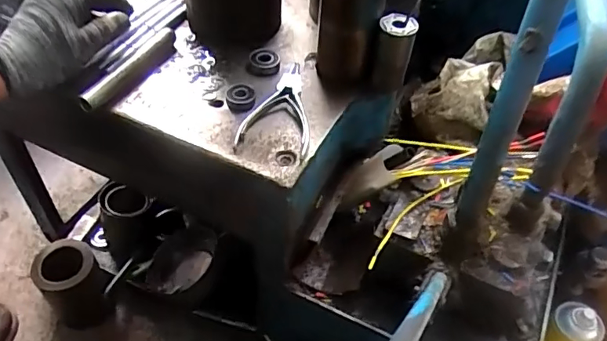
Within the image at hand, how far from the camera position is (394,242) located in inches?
21.29

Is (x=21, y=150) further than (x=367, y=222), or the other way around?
(x=21, y=150)

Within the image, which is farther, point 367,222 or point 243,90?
point 367,222

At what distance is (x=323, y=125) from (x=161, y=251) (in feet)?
1.541

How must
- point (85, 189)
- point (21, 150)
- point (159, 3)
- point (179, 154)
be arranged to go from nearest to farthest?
point (179, 154), point (159, 3), point (21, 150), point (85, 189)

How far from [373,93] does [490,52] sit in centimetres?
24.4

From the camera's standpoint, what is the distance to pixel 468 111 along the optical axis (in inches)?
25.10

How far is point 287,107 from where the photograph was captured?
1.737 feet

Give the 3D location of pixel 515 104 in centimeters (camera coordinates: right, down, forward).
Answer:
(17.2, -5.3, 42.1)

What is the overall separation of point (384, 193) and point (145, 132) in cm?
26.8

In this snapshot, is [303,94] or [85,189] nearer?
[303,94]

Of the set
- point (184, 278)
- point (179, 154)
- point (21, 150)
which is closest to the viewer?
point (179, 154)

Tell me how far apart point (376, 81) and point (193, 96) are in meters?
0.196

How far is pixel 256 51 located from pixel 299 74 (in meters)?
0.062

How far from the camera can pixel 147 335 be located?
0.817 m

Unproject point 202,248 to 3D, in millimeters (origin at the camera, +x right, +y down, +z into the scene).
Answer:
(-171, 132, 861)

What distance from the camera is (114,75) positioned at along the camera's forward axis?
52.2cm

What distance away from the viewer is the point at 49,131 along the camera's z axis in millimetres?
598

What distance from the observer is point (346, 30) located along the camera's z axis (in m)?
0.515

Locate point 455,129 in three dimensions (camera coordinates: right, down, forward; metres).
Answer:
(0.190, -0.051, 0.646)

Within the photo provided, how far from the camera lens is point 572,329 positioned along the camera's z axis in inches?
26.95

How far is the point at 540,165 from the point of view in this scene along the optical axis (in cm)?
49.1

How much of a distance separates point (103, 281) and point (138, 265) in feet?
0.201
